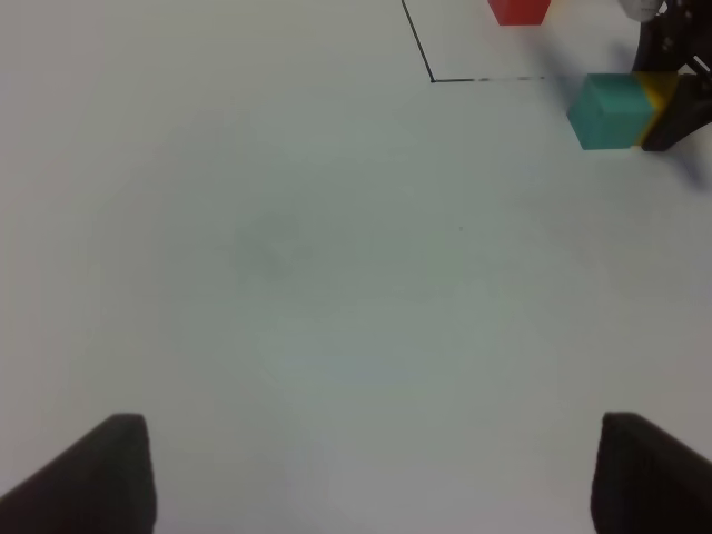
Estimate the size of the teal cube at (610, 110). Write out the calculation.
Real size ≈ 5.9 cm
Endpoints: (568, 112), (654, 109)
Apparent size = √((654 - 568)² + (112 - 109)²) = 86 px
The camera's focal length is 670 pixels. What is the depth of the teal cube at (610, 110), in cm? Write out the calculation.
Depth = focal length · real size / apparent size = 670 · 5.9 / 86 = 46.0 cm
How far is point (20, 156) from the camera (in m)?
0.40
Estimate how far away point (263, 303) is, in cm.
36.7
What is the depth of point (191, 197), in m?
0.40
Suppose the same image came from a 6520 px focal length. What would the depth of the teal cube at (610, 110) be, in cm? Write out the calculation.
Depth = focal length · real size / apparent size = 6520 · 5.9 / 86 = 447.3 cm
